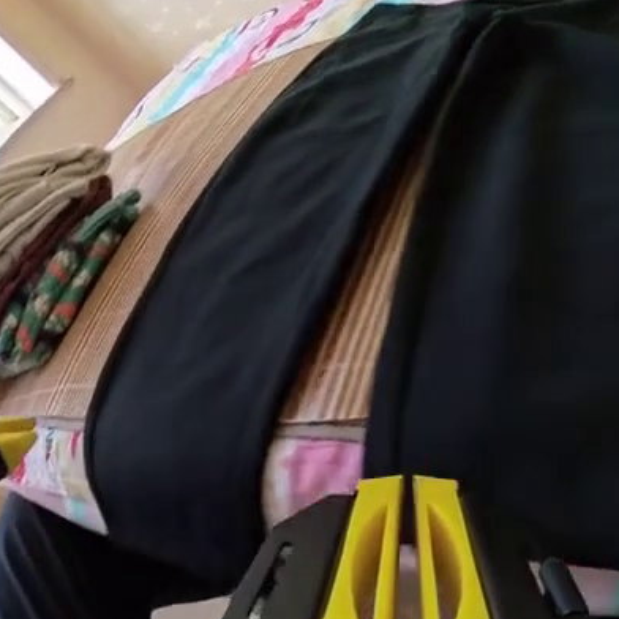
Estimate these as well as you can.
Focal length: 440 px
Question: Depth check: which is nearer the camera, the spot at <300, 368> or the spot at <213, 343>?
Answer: The spot at <300, 368>

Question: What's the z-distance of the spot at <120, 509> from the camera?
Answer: 335 millimeters

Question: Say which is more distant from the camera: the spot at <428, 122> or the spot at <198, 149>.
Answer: The spot at <198, 149>

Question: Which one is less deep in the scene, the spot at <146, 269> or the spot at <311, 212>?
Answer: The spot at <311, 212>

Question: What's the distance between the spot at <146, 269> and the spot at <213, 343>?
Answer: 216 millimeters

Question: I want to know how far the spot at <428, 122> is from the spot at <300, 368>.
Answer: 269 millimeters

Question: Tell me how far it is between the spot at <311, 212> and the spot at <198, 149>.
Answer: 389 millimeters

